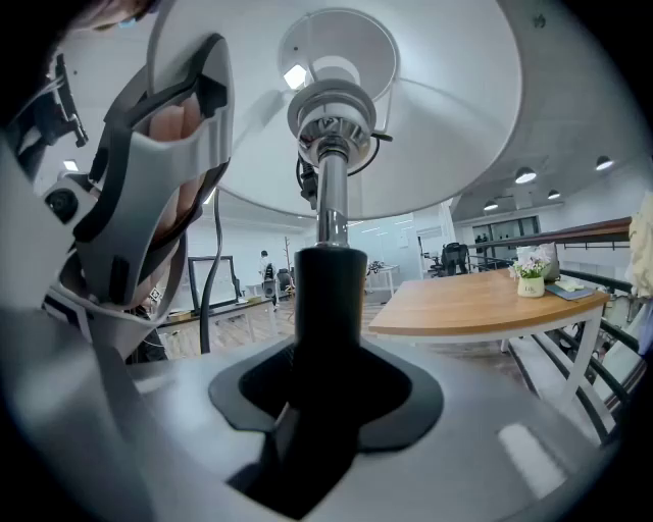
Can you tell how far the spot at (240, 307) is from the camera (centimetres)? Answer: Around 128.9 cm
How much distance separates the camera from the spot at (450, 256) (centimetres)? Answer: Around 246.3 cm
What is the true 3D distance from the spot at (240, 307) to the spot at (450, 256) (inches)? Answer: Around 132.8 in
